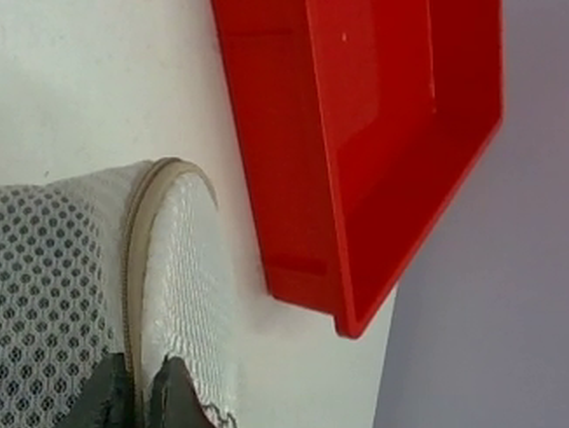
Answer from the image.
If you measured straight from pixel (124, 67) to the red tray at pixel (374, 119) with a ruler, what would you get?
0.364 m
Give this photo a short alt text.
Red tray beside a white mesh item
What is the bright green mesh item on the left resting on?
The mesh item isn't green but white, and it appears to rest on a pale surface.
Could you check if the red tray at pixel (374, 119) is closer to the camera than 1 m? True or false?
true
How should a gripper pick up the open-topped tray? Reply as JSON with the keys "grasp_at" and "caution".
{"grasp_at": "one of the side walls, near the rim", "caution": "keep it level and avoid dragging the nearby mesh item"}
